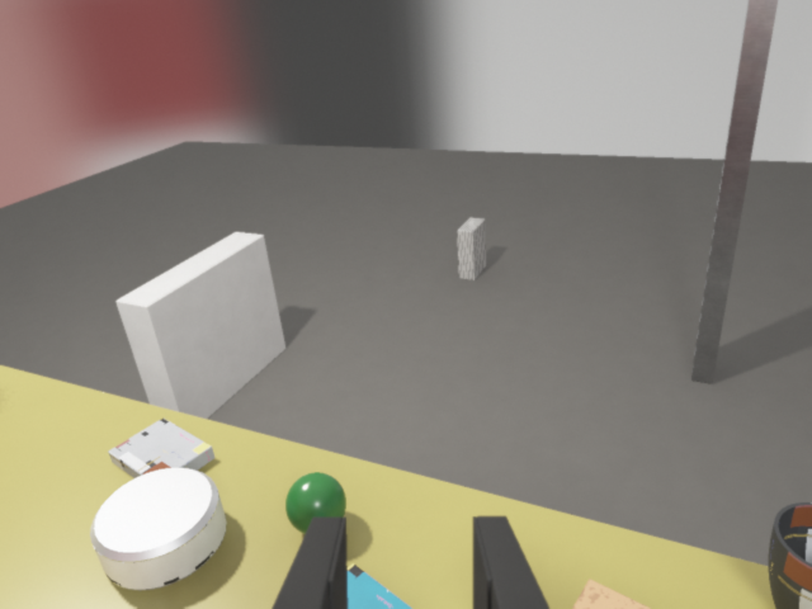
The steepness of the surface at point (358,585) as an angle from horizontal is 0 deg.
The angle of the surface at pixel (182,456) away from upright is 89 deg.
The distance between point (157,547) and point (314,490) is 10.4 centimeters.
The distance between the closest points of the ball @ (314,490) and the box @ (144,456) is 10.6 centimeters.
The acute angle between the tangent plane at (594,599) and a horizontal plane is 0 deg.
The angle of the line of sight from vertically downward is 62 deg.
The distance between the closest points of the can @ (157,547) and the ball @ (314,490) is 4.6 centimeters.
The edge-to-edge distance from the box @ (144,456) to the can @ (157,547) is 0.8 centimeters.
